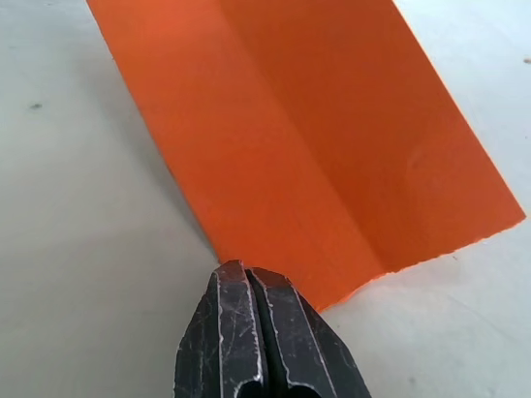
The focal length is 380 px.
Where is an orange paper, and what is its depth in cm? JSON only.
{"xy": [329, 167], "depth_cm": 11.5}
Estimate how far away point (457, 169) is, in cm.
9.6
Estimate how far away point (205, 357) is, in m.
0.062
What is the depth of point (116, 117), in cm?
12.7
